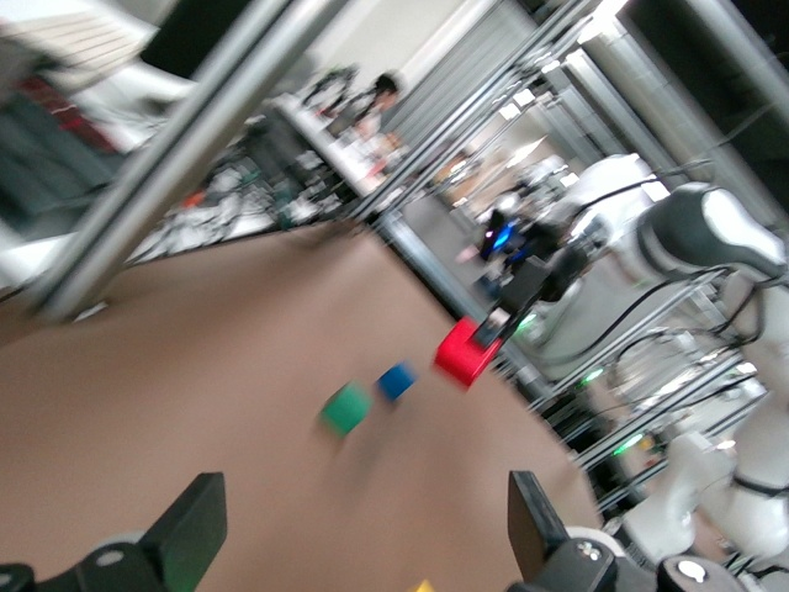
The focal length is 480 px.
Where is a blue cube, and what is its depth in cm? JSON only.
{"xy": [398, 379], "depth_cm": 91.6}
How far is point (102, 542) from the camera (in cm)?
37.3
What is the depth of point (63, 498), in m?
0.37
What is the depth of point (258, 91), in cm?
38.1
